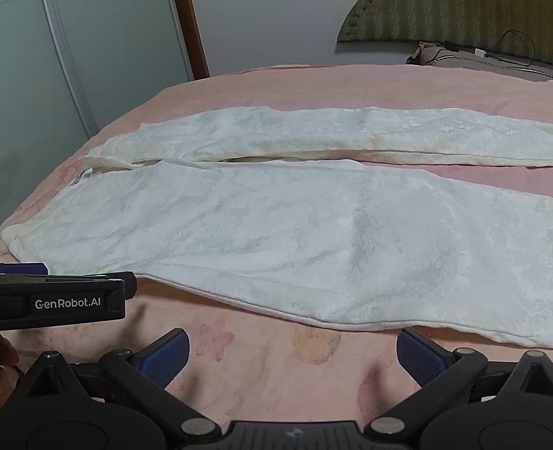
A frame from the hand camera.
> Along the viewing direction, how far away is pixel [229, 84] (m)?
0.694 m from the camera.
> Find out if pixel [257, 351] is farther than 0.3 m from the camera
No.
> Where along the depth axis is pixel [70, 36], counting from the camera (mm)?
Roughly 757 mm.
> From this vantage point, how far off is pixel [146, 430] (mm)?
Depth: 50 mm.
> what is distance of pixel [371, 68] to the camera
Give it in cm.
Pixel [371, 68] sits about 64.7 cm away.
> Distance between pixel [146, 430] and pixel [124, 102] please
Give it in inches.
It's about 50.1 in.
